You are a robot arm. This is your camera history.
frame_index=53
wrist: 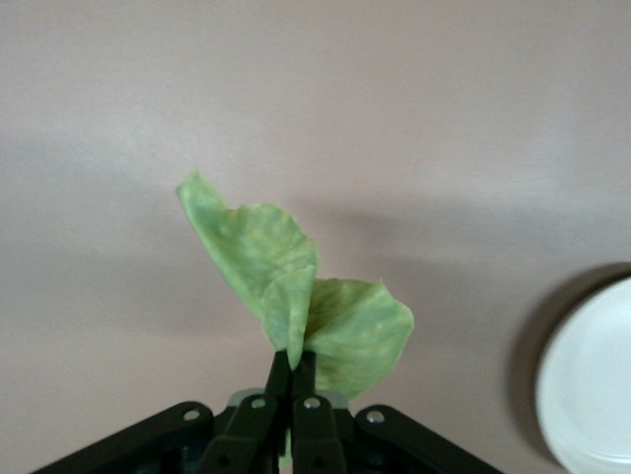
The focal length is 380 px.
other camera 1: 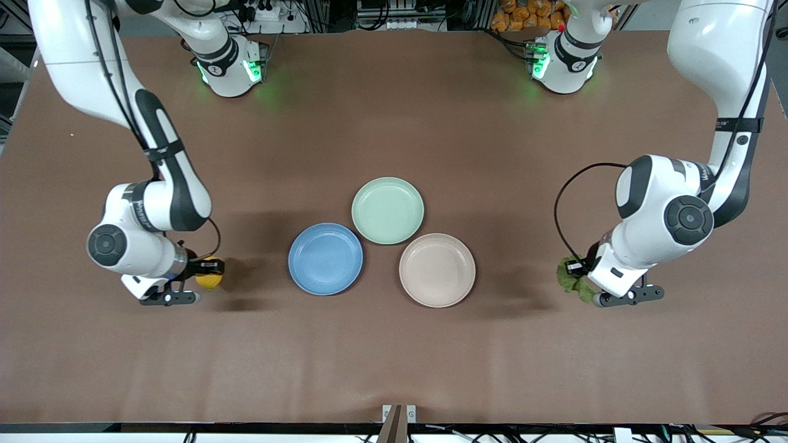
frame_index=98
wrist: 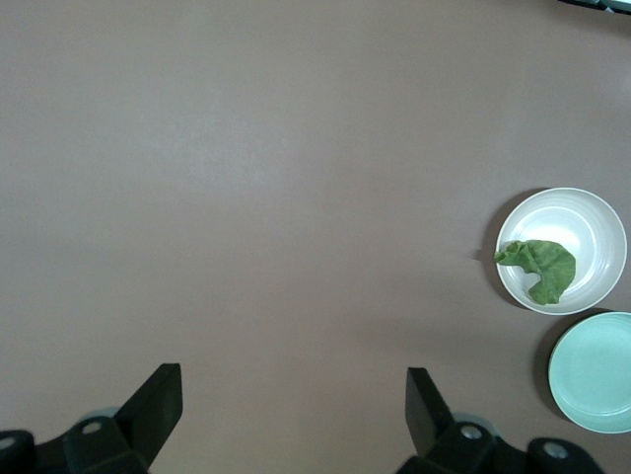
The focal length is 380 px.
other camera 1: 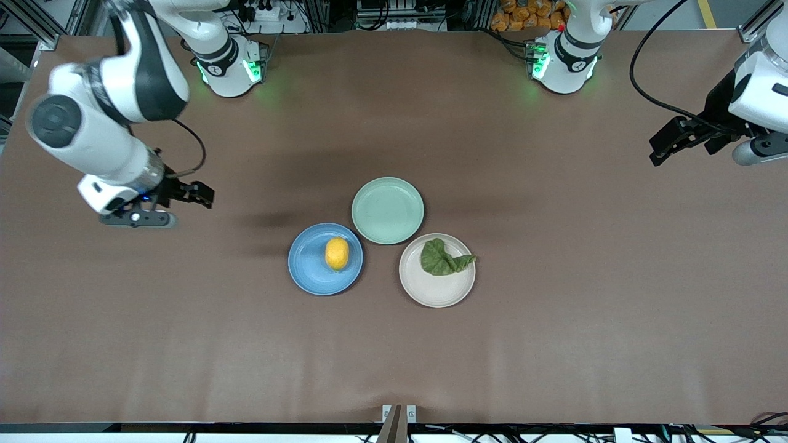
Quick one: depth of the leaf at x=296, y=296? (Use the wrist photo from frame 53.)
0.149 metres.
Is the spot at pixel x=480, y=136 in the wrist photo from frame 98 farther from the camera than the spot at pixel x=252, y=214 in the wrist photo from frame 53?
Yep.
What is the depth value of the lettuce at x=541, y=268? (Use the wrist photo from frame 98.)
0.592 metres.
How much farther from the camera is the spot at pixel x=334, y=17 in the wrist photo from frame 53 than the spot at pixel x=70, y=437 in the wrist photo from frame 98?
0.182 metres.
